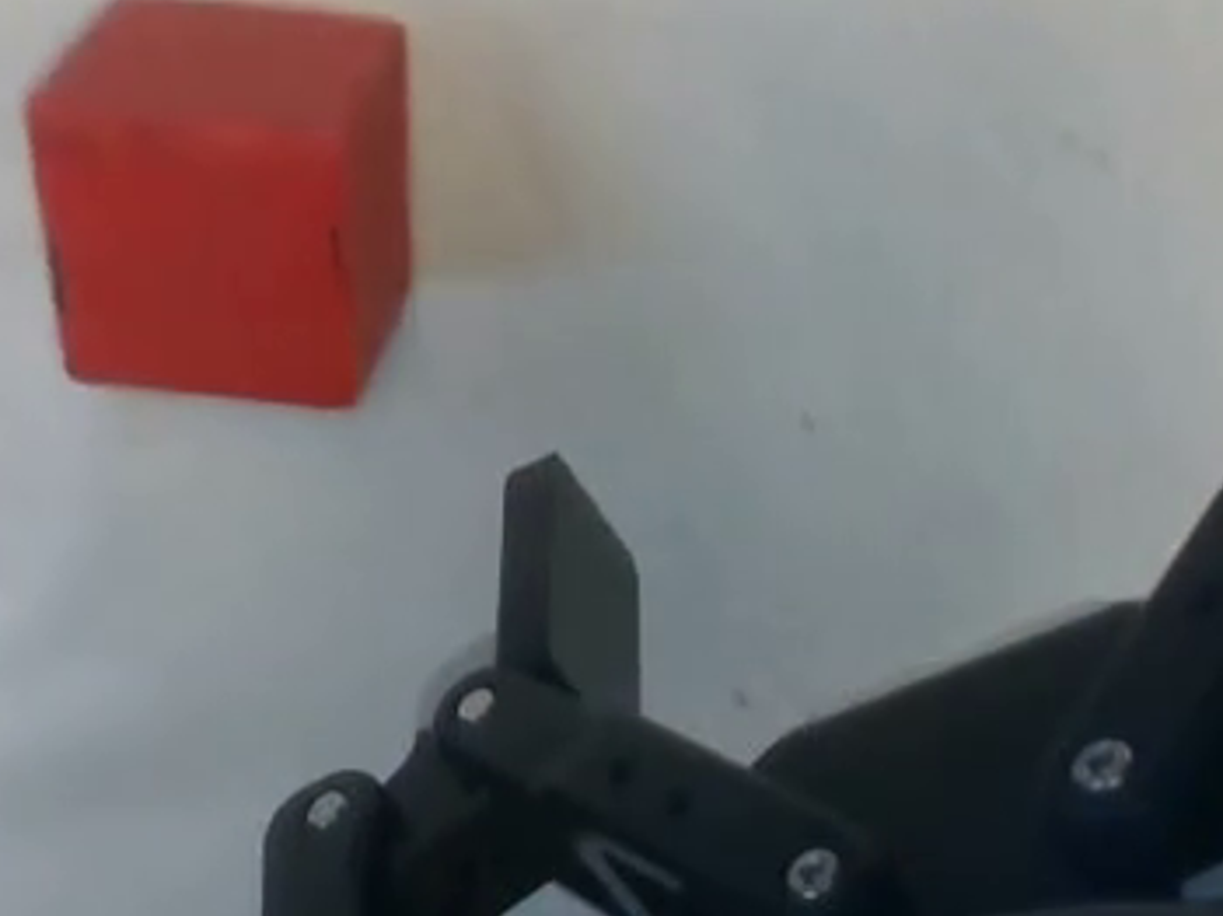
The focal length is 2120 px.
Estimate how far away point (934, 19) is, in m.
0.353
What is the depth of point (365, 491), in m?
0.421
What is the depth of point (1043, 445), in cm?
39.9
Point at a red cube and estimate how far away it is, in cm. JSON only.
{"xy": [218, 145], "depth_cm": 32.6}
